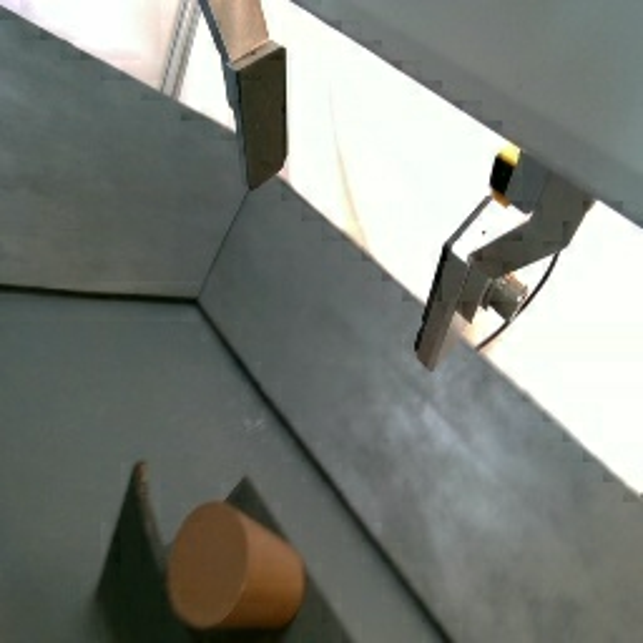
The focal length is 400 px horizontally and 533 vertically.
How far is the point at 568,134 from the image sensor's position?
6.4cm

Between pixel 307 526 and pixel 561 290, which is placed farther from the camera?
pixel 561 290

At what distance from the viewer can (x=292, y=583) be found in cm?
23.6

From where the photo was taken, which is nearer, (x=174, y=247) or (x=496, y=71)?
(x=496, y=71)

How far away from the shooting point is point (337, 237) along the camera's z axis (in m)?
0.56

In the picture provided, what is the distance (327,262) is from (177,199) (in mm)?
208

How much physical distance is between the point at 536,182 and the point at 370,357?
370mm

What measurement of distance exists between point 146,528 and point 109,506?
0.09m

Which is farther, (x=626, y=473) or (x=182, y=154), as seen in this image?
(x=182, y=154)

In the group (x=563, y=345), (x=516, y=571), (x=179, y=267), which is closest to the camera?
(x=516, y=571)

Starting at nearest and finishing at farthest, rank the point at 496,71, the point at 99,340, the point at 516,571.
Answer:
the point at 496,71, the point at 516,571, the point at 99,340

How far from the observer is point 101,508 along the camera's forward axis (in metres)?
0.26

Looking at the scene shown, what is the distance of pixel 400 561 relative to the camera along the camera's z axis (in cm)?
36.0

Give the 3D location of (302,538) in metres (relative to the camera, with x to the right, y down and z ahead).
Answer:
(-0.010, 0.139, 0.339)

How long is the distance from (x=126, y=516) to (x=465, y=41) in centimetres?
22.0

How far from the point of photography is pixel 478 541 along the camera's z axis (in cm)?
36.1

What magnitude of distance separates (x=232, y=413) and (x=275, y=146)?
0.990ft

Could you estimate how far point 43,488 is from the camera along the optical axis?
25.4 cm

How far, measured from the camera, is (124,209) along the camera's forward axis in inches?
17.90

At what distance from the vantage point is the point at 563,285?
1.561 feet

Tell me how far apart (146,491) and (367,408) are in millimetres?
268

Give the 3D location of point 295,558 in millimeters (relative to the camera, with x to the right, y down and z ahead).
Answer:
(-12, 114, 253)

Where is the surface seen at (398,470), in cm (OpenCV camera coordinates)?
(8.5, 11.1, 39.6)
